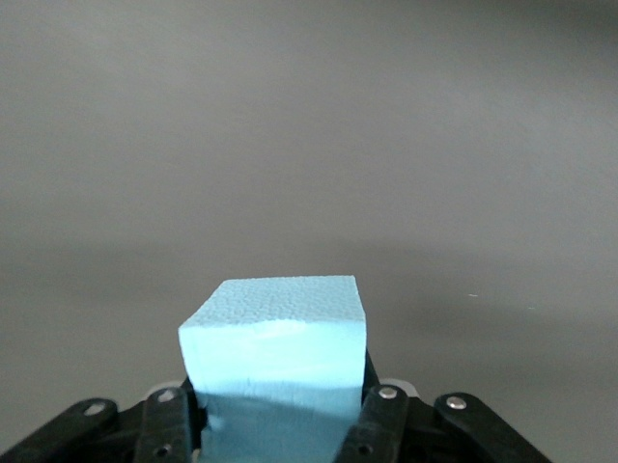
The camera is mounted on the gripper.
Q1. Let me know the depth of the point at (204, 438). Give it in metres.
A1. Looks like 0.127 metres.

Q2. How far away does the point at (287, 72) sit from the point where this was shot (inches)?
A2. It's 16.0 inches away.

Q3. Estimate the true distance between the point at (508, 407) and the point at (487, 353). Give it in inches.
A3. It comes to 3.8 inches.

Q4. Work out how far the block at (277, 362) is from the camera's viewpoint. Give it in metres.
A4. The camera is 0.119 metres from the block at (277, 362).

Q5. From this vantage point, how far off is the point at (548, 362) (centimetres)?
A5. 51.2 centimetres, roughly.

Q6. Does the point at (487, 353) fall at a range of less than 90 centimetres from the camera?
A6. yes

